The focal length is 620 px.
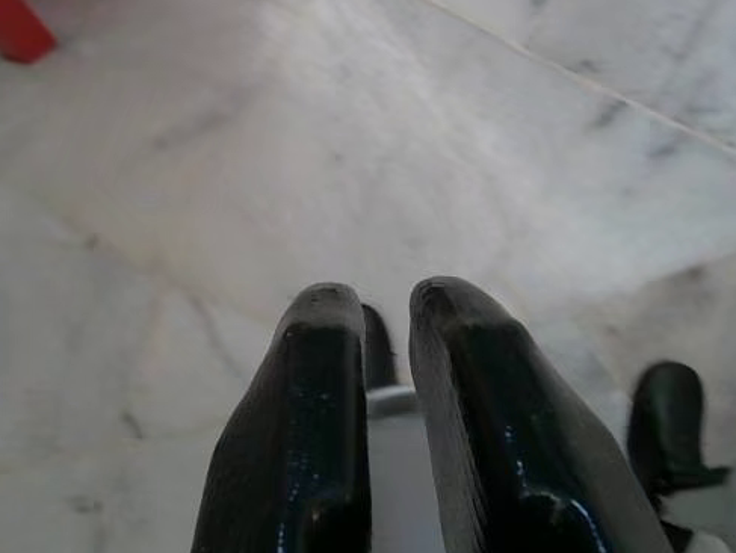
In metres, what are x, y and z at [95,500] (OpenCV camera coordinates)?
(-0.301, 0.248, 0.673)

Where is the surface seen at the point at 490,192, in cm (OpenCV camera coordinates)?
(13.0, -9.0, 65.8)

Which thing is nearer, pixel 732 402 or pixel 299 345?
pixel 299 345

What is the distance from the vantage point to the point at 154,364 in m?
0.667

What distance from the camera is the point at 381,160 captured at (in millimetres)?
662

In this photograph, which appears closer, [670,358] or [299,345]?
[299,345]

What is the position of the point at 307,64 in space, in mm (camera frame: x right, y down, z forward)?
(-67, -236, 667)

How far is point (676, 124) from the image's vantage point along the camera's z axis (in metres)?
0.657

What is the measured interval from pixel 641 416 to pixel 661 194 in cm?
23.2

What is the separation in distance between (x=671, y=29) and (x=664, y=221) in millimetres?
207

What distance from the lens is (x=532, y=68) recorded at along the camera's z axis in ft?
2.163

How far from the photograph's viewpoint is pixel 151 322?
0.668 metres

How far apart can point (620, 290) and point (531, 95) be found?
8.93 inches

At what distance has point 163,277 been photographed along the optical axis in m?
0.669

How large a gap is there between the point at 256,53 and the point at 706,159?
1.634 feet

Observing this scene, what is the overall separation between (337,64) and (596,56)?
0.278 m

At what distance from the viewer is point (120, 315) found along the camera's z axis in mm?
672

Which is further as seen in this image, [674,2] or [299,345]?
[674,2]

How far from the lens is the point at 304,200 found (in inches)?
26.17

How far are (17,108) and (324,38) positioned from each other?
401 millimetres

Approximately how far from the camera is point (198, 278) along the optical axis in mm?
667
